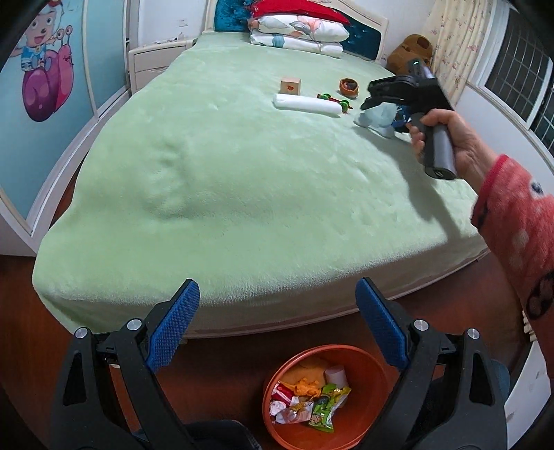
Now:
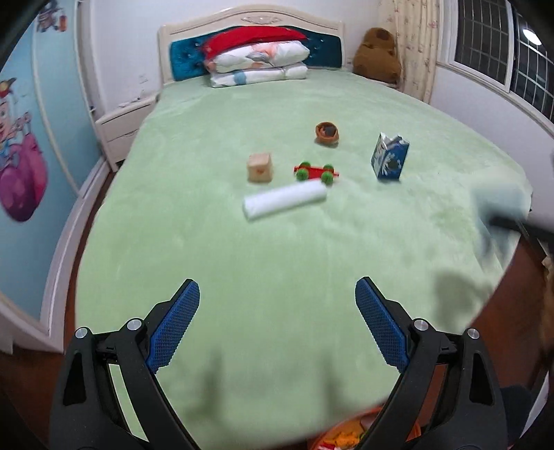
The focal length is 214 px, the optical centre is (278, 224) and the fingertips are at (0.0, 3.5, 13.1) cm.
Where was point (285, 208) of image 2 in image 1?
[306, 109]
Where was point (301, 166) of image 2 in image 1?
[323, 94]
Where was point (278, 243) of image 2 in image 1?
[297, 121]
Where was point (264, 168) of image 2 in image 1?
[294, 86]
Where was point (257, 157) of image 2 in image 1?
[289, 78]
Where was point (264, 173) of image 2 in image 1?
[293, 89]
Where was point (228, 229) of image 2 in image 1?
[258, 106]
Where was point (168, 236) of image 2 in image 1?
[203, 103]
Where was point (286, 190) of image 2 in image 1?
[310, 97]
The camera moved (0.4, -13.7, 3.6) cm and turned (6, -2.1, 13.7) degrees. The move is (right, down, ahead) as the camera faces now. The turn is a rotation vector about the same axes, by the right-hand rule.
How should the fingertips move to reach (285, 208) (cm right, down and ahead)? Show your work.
Match in image 1: (306, 109)
Lens distortion: too large to triangulate
Estimated depth ~ 28.7 cm
Right of the camera = (x - centre x) * depth / focal length = (285 - 278) * 28.7 / 214 = 0.9 cm
Down from the camera = (y - centre y) * depth / focal length = (208 - 224) * 28.7 / 214 = -2.1 cm
From the fingertips = (right, down, depth) - fingertips = (0.9, -2.1, 28.7) - (0.0, 3.5, 13.1) = (0.9, -5.6, 15.6) cm
If I closed now, would that point be between the fingertips? no
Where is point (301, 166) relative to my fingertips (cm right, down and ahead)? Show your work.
Match in image 1: (323, 94)
Lens distortion: too large to triangulate
Estimated depth ~ 34.8 cm
Right of the camera ~ 3.8 cm
Down from the camera ~ -9.8 cm
From the fingertips = (right, down, depth) - fingertips = (3.8, -9.8, 34.8) - (0.0, 3.5, 13.1) = (3.8, -13.3, 21.7) cm
If I closed now, would that point be between the fingertips? no
